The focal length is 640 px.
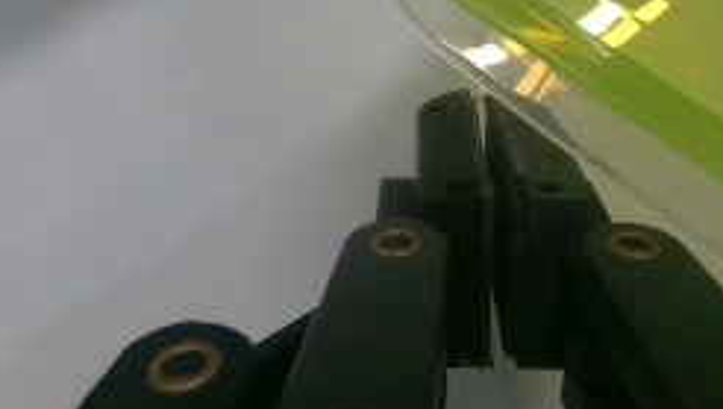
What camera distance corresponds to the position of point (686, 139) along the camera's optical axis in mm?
117

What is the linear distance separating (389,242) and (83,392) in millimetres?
64

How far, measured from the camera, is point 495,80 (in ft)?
0.401

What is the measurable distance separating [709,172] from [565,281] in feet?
0.187

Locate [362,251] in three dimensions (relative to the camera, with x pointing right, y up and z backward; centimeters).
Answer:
(0.0, -0.5, -7.6)

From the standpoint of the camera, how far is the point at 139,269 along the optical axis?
118mm

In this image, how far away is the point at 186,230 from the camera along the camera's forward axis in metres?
0.120

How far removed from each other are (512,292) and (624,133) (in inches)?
2.29

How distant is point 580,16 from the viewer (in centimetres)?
14.7

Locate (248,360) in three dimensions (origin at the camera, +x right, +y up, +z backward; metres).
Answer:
(-0.011, -0.015, -0.064)

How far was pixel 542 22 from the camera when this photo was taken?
127 mm

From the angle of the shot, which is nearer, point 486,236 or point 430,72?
point 486,236

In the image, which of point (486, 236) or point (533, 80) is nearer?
point (486, 236)

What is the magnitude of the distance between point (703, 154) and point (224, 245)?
92mm

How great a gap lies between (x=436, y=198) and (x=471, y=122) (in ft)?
0.074

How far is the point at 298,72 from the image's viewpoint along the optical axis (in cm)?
12.9

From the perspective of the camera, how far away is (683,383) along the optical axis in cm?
5.4

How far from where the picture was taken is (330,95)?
5.02 inches

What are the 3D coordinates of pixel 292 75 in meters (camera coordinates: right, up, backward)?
(-0.013, 0.026, -0.129)

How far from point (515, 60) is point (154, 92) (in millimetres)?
71

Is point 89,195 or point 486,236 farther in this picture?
point 89,195
